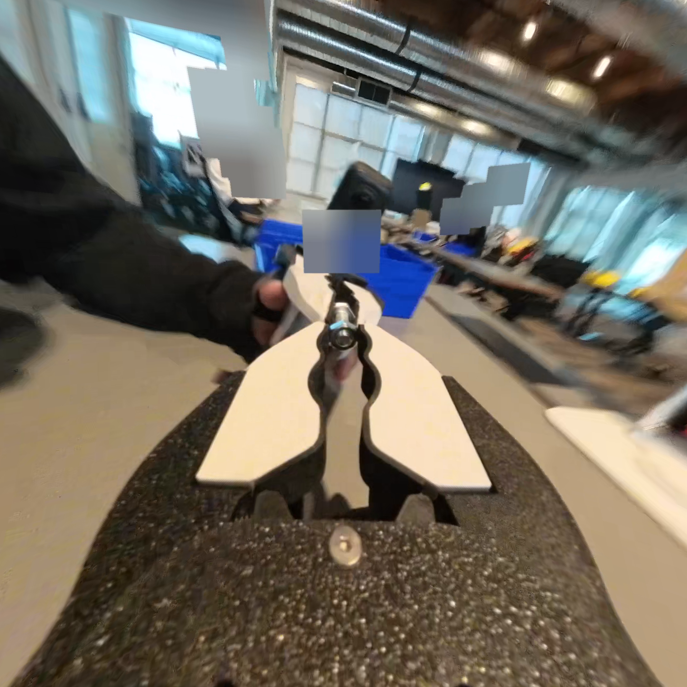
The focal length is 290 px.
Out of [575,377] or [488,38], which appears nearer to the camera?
[575,377]

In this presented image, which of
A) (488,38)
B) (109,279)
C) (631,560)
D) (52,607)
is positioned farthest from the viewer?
(488,38)

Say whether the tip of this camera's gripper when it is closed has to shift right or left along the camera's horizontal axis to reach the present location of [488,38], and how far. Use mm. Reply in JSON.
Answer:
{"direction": "right", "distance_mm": 1953}

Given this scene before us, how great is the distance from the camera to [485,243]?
152.92 inches

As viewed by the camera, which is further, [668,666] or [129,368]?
[129,368]

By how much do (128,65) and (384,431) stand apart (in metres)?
4.695

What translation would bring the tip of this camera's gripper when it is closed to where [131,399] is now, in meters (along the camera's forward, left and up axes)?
(0.077, 0.161, -0.053)

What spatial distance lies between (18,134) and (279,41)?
564.3 centimetres

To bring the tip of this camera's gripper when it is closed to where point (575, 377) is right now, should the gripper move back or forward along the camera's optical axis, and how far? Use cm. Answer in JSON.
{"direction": "forward", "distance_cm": 34.4}

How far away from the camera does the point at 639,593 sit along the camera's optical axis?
7.23 inches

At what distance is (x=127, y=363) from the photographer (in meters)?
0.256

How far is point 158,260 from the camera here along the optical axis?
0.308m

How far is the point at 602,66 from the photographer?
11.736 feet

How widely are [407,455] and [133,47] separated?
235.17 inches

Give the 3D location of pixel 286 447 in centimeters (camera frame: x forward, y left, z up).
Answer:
(6.9, 1.4, -2.5)

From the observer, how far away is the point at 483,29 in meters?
3.744

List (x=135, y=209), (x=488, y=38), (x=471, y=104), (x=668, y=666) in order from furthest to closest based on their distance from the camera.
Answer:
(x=471, y=104) > (x=488, y=38) > (x=135, y=209) > (x=668, y=666)

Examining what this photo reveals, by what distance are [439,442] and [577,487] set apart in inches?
10.95

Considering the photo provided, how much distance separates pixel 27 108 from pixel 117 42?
435.7 centimetres

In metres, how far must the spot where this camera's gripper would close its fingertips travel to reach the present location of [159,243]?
0.285

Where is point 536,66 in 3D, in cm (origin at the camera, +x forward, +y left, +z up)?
(411.7, -275.7, 395.8)

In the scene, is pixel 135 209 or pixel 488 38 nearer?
pixel 135 209

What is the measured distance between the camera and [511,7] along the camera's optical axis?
3177 mm

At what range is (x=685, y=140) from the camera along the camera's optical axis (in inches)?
176.46

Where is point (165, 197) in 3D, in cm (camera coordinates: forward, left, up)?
(410.2, 252.8, 207.5)

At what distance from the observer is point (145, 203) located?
12.984 ft

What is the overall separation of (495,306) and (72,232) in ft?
15.986
